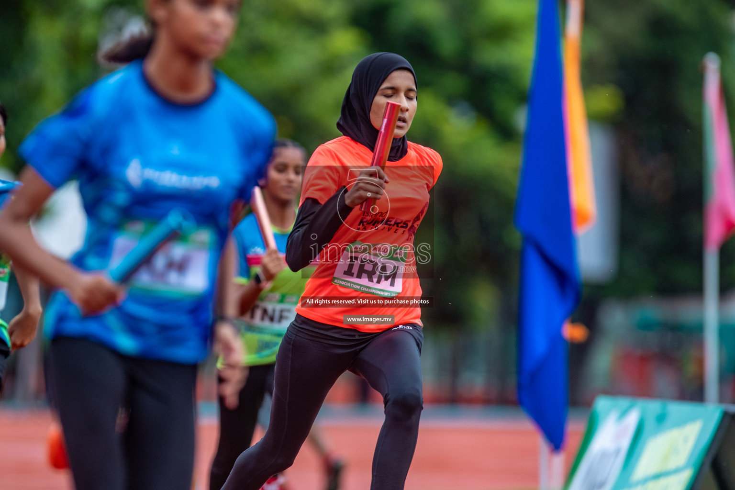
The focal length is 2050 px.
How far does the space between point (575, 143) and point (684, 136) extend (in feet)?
131

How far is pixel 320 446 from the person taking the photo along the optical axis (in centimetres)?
1293

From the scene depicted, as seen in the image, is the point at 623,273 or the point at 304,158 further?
the point at 623,273

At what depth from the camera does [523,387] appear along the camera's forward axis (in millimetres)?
15906

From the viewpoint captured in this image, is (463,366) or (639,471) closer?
(639,471)

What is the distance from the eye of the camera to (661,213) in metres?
59.4

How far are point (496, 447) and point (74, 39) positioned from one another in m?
9.72

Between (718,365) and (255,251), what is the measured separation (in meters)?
59.2

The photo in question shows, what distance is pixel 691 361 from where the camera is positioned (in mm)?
67750

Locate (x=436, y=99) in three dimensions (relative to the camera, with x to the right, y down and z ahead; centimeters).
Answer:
(140, -296, 4159)

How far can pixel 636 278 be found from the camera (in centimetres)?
5778

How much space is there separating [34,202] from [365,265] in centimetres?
308

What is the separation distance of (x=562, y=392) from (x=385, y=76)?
763 centimetres

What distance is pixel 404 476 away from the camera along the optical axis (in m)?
8.24

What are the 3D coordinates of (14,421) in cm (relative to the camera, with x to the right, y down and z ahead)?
(-625, 313, 3631)

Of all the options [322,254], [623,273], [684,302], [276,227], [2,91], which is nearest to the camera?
[322,254]

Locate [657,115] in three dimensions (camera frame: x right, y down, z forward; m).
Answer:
(8.19, -3.66, 57.91)

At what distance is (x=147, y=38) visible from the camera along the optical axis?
21.0ft

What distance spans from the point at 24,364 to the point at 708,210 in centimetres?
1735

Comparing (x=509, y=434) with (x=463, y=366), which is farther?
(x=463, y=366)

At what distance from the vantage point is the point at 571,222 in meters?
16.1

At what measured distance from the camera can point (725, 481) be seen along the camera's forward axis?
427 inches

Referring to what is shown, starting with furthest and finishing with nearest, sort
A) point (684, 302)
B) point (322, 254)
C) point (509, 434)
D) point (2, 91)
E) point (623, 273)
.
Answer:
point (684, 302)
point (623, 273)
point (509, 434)
point (2, 91)
point (322, 254)
